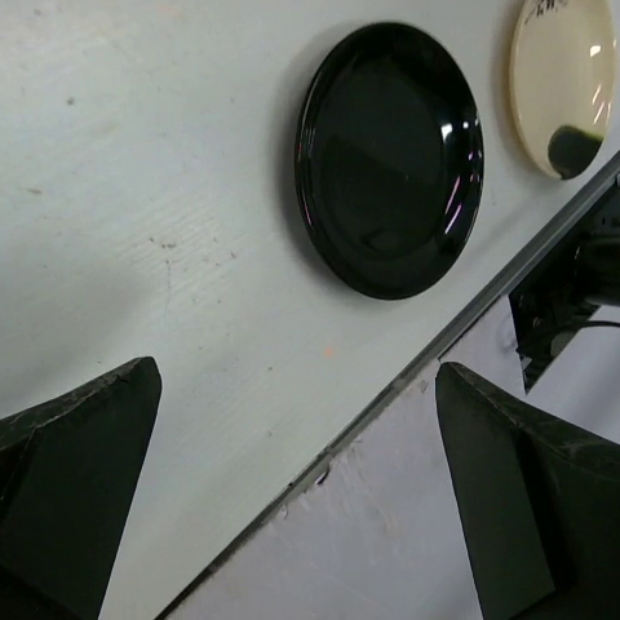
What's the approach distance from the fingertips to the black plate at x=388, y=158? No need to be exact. 176 millimeters
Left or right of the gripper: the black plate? right
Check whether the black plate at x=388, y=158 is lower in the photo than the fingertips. no
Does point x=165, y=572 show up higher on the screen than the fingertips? no
